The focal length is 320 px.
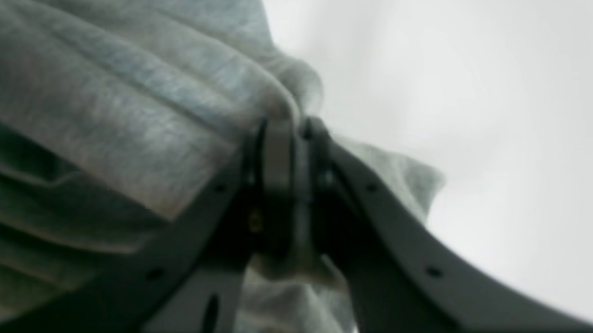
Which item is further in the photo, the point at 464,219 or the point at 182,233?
the point at 464,219

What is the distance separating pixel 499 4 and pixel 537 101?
7.3cm

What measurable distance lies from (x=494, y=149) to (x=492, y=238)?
0.061 m

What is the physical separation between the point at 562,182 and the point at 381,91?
0.470 feet

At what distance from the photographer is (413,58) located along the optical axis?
214 mm

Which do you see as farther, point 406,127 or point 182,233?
point 406,127

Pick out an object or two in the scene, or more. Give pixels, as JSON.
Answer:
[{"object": "T-shirt", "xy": [96, 92]}]

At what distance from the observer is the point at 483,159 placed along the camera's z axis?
217 millimetres

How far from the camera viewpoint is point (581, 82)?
225 millimetres

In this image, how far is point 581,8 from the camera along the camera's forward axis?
0.226 meters

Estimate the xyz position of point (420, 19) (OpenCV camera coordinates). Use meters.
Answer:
(0.084, -0.099, 0.215)

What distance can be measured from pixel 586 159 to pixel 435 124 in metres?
0.115

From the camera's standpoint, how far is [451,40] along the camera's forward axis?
0.217 metres

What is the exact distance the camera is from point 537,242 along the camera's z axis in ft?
0.728

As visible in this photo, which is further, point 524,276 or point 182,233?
point 524,276

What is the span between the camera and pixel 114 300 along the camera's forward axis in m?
0.053

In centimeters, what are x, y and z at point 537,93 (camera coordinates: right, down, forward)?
(16.9, -5.1, 22.3)

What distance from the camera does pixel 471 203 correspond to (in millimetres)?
216
